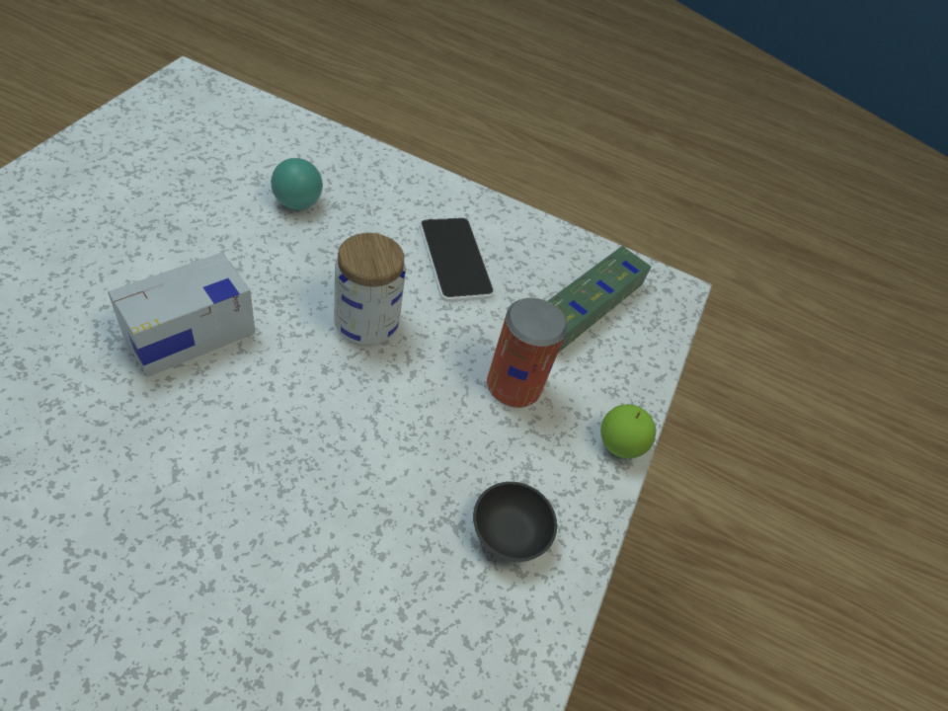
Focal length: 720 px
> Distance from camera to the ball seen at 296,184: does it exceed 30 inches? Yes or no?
Yes.
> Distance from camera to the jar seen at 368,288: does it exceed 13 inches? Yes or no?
Yes.
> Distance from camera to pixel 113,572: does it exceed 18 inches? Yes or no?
Yes.
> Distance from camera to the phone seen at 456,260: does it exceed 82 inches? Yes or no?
No.
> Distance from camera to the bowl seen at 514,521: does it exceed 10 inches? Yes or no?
Yes.
